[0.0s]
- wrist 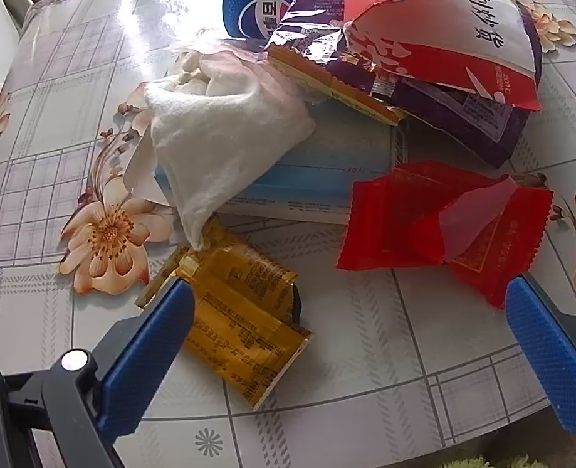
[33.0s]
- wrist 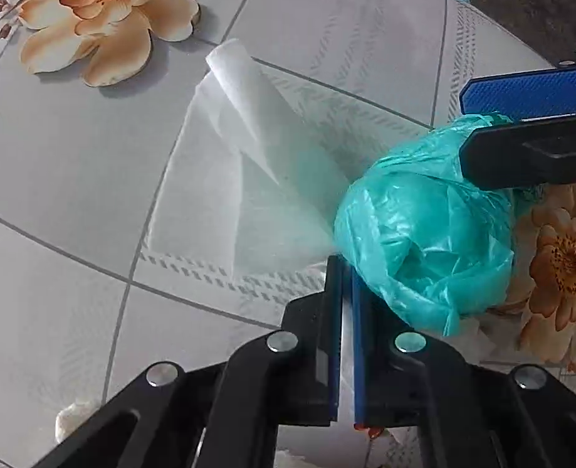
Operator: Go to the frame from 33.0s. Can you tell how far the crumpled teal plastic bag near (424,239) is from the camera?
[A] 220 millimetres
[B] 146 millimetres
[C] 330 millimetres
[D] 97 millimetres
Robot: D
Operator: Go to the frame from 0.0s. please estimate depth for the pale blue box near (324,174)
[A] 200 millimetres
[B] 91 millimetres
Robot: A
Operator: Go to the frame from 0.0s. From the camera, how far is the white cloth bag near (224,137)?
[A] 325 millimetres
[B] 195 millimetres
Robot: B
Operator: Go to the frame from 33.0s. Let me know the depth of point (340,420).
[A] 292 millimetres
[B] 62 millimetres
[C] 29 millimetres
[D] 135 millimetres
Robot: D
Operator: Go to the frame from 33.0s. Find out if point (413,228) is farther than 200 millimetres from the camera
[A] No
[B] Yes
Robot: A
